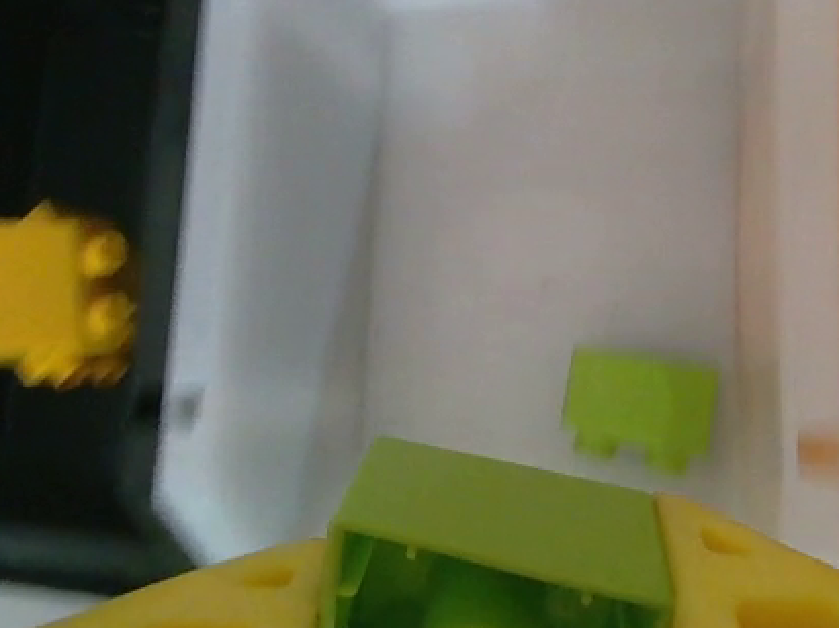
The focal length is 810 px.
**Question:** From the wrist camera, does the white container @ (514, 74) show up left or right of the gripper?
**Answer:** Right.

**Question:** Check the distance from my fingertips to the lime green lego @ (504, 553).
**Answer:** The fingertips are 0.021 m from the lime green lego @ (504, 553).

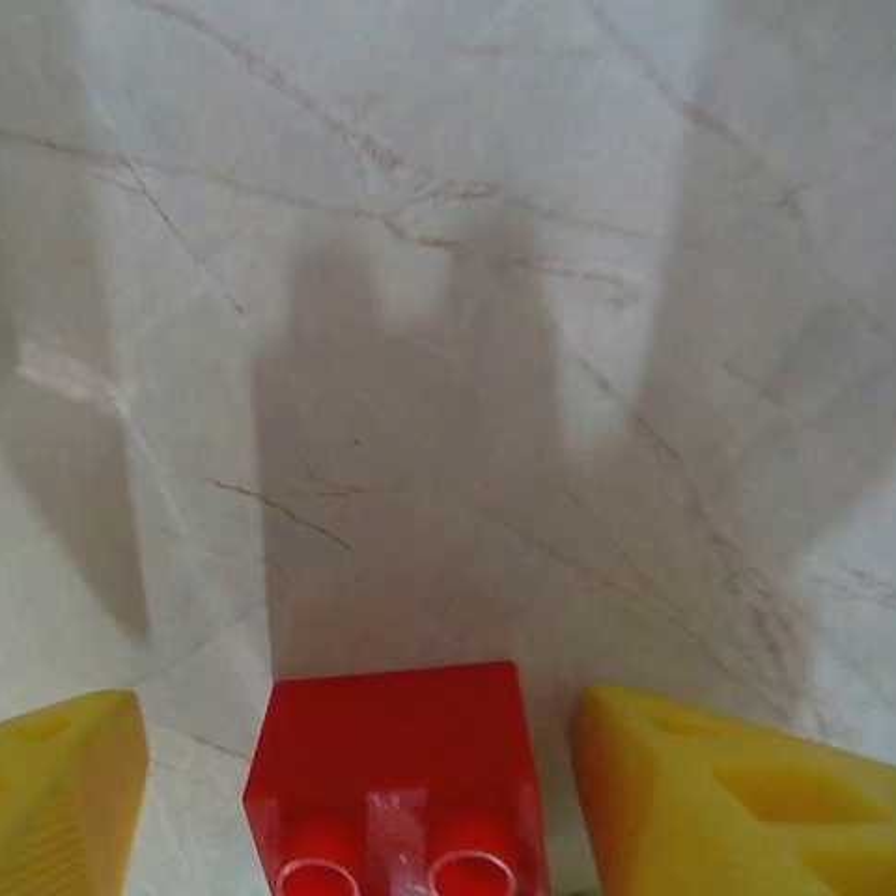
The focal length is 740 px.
**Question:** Check the distance from my fingertips to the single red brick @ (389, 766).
**Answer:** The fingertips are 0.014 m from the single red brick @ (389, 766).

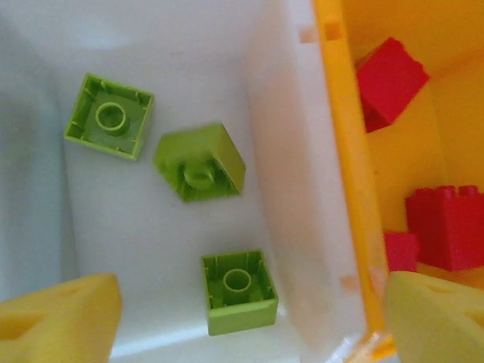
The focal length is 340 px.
**Question:** Check the distance from my fingertips to the white bin @ (291, 204).
**Answer:** The fingertips are 0.058 m from the white bin @ (291, 204).

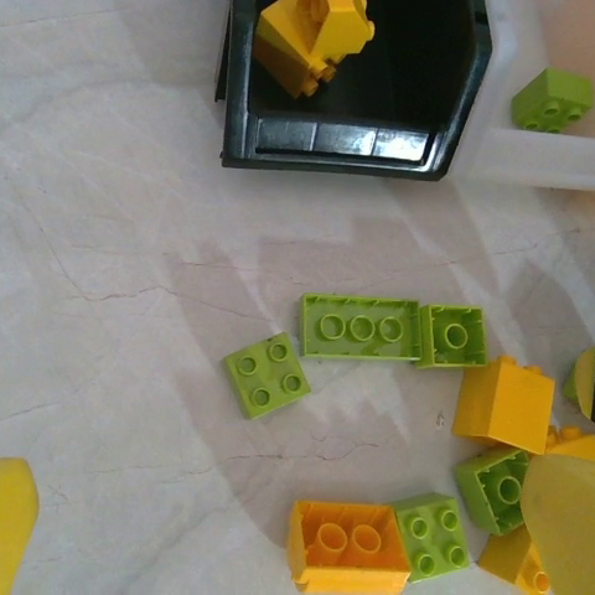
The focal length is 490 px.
**Question:** Check the distance from my fingertips to the green lego @ (553, 101).
**Answer:** The fingertips are 0.296 m from the green lego @ (553, 101).

